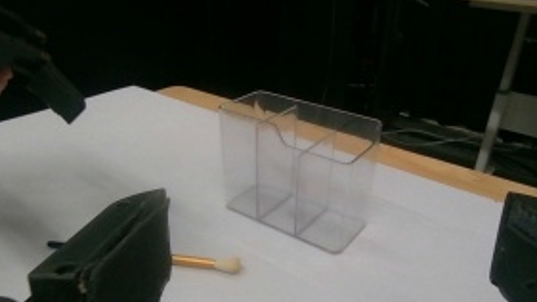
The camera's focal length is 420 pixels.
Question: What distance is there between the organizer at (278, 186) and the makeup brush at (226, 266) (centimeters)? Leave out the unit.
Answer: 7.9

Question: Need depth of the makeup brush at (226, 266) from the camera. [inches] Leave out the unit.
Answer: 12.8

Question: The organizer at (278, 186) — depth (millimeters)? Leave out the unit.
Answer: 351

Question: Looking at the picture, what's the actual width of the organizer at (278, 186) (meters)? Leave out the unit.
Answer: 0.132

